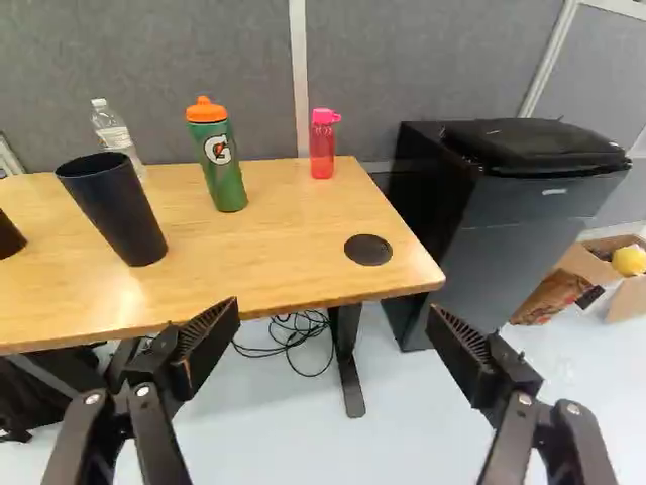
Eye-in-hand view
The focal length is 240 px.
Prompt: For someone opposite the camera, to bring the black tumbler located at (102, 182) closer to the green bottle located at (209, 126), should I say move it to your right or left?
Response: left

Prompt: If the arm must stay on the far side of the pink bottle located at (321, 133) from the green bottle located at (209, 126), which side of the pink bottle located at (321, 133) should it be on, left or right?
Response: right

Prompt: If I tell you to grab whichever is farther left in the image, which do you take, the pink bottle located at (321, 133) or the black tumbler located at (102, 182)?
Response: the black tumbler

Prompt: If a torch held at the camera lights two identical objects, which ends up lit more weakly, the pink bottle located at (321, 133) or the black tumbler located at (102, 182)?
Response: the pink bottle

